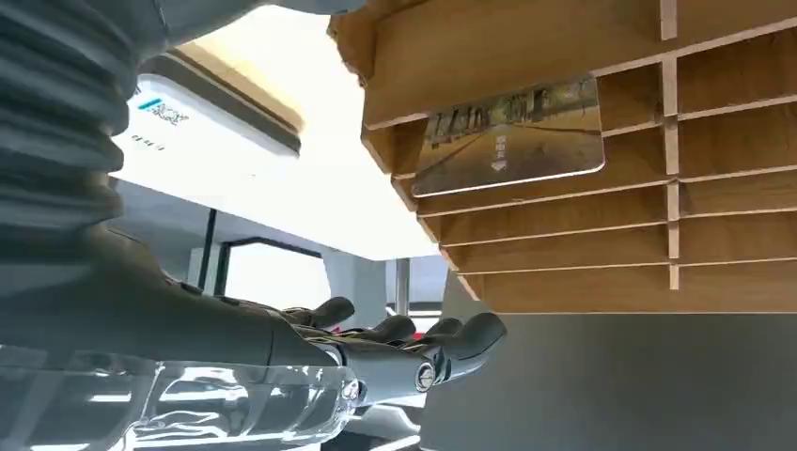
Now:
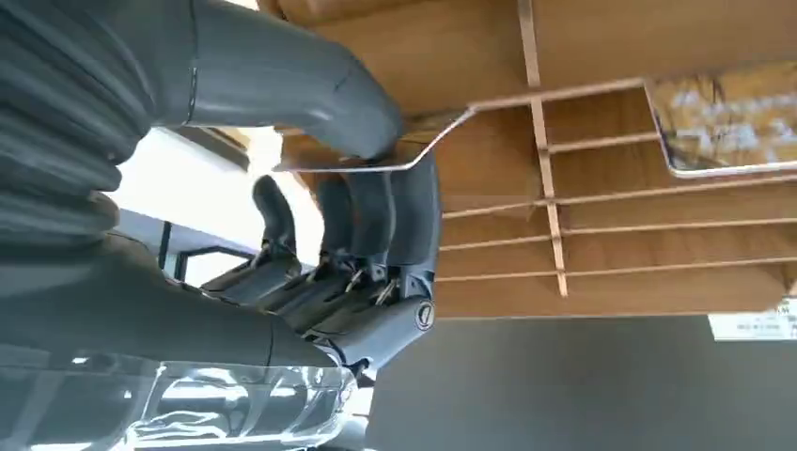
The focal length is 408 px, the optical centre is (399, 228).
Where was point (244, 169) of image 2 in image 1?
[297, 153]
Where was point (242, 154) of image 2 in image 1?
[295, 137]
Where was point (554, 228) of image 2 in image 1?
[672, 212]
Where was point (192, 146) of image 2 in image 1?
[245, 129]
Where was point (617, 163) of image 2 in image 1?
[764, 129]
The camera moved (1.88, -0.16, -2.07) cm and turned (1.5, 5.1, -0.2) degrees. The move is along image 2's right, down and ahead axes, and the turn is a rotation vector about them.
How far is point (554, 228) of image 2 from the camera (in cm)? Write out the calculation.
In image 1: (672, 212)
Lens distortion: small
With the camera's turn undone = (672, 212) rotated by (-1.5, -5.1, 0.2) degrees = (622, 224)
Parallax in x = 622 - 554 = 68 px
Pixels from centre = 622 - 399 = 223 px
Depth = (focal length * move right - pixels from centre * move ahead) / parallax = (408 * 1.88 - 223 * (-2.07)) / 68 = (767.04 - (-461.61)) / 68 = 1228.65 / 68 = 18.1 cm
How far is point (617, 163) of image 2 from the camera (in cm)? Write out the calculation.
In image 1: (764, 129)
Lens distortion: small
With the camera's turn undone = (764, 129) rotated by (-1.5, -5.1, 0.2) degrees = (702, 148)
Parallax in x = 702 - 617 = 85 px
Pixels from centre = 702 - 399 = 303 px
Depth = (focal length * move right - pixels from centre * move ahead) / parallax = (408 * 1.88 - 303 * (-2.07)) / 85 = (767.04 - (-627.21)) / 85 = 1394.25 / 85 = 16.4 cm
